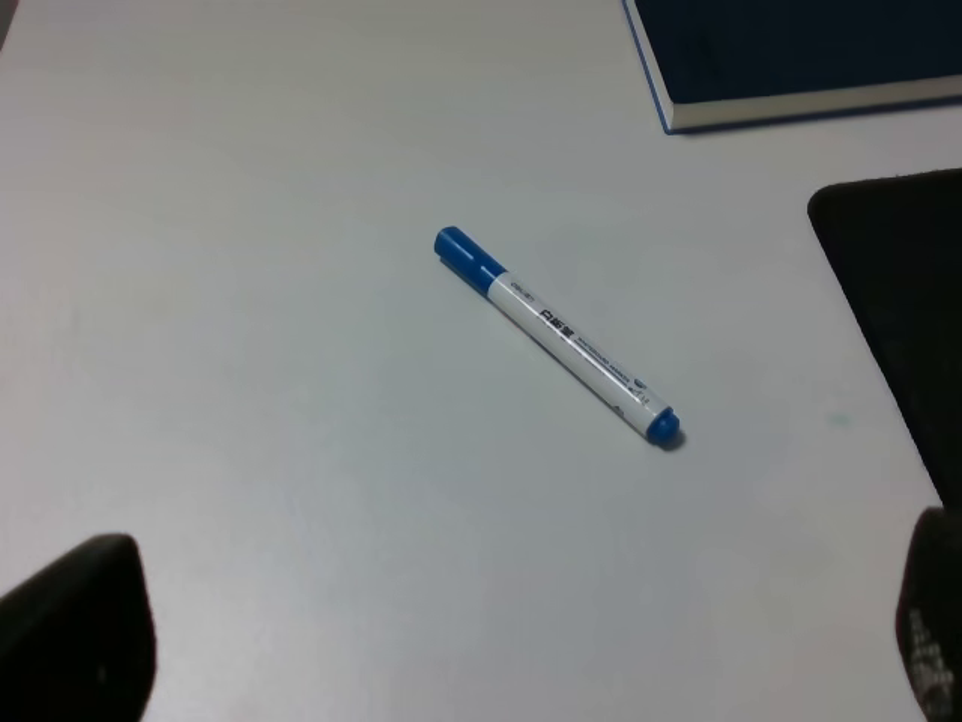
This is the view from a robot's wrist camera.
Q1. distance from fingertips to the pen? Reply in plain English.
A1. The pen is located 265 mm from the end effector's fingertips.

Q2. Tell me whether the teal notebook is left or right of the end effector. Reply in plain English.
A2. To grasp the teal notebook, the jaws have to slide right.

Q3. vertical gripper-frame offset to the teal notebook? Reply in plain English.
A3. The end-effector-frame vertical offset from the gripper line to the teal notebook comes out to 38 mm up.

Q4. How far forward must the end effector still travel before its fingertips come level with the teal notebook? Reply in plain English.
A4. For the fingertips to be even with the teal notebook, the arm must advance 406 mm.

